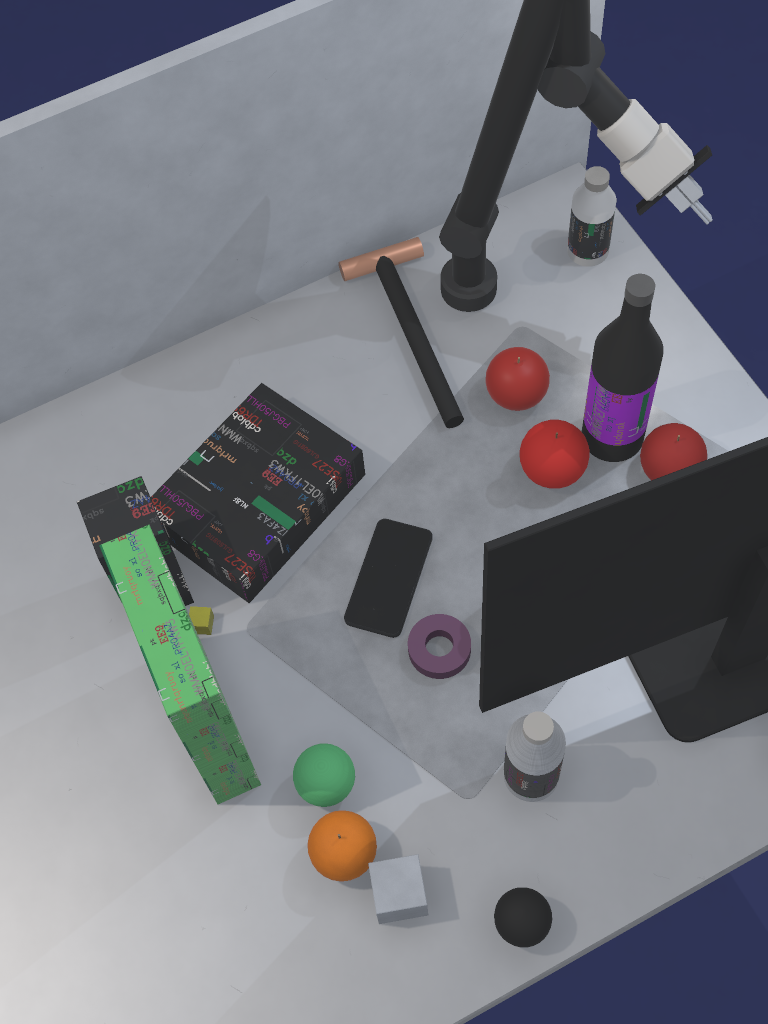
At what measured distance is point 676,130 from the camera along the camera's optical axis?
2.89 metres

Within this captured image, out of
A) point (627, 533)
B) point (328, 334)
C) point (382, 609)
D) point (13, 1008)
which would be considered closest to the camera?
point (627, 533)

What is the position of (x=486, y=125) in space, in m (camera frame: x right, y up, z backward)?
(0.112, 0.421, -1.504)

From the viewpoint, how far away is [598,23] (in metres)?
1.68

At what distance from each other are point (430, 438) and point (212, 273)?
1.109 feet

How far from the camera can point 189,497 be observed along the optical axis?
161.0cm

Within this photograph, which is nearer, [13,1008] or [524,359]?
[13,1008]

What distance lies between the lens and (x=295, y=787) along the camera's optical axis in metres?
1.47

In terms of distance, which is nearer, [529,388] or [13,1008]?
[13,1008]

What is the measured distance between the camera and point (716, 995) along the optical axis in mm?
2094

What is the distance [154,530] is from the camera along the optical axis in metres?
1.45

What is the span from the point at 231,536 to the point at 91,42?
1.92 metres

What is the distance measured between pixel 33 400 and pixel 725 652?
2.938 feet

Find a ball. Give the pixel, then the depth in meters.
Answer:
(523, 917), 1.372 meters

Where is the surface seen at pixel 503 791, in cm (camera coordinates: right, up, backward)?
(12.9, -30.2, -149.1)

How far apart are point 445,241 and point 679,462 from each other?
15.37 inches

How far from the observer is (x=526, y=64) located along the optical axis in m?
1.39

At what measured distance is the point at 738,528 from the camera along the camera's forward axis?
124.0 cm
